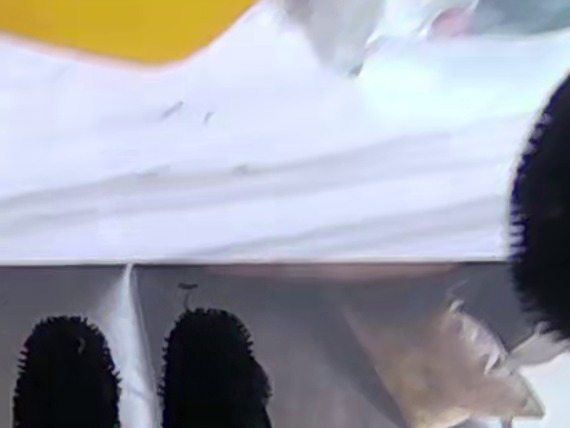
Question: From where this photo was taken, how far away is the spot at (376, 347), in meters?
Answer: The depth is 0.741 m.

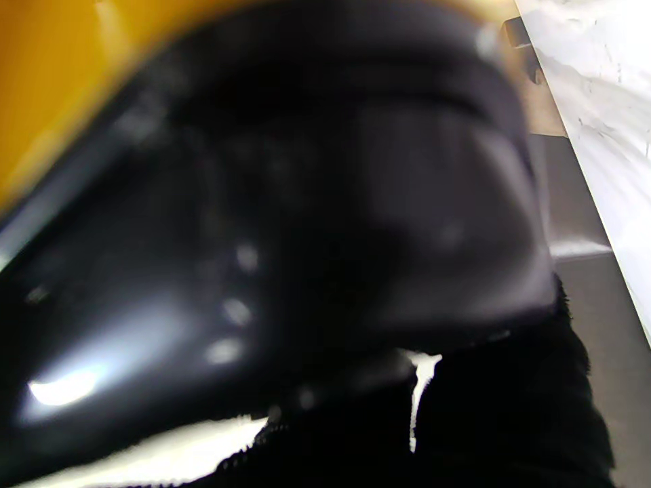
Question: From where this photo was taken, how far away is the spot at (629, 255), in meters?
Answer: The depth is 0.382 m.

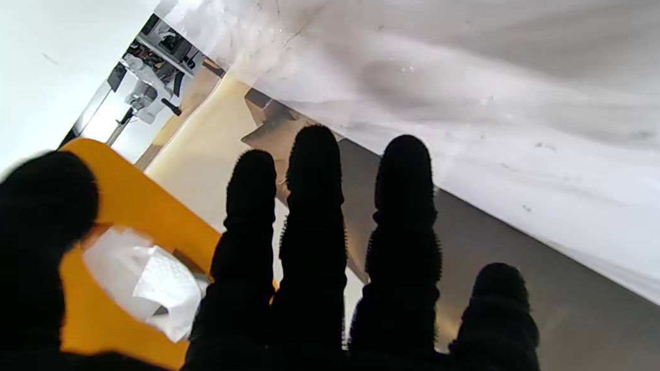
Question: From where this photo was taken, how far away is the spot at (568, 20), in meters?
Answer: The depth is 0.125 m.

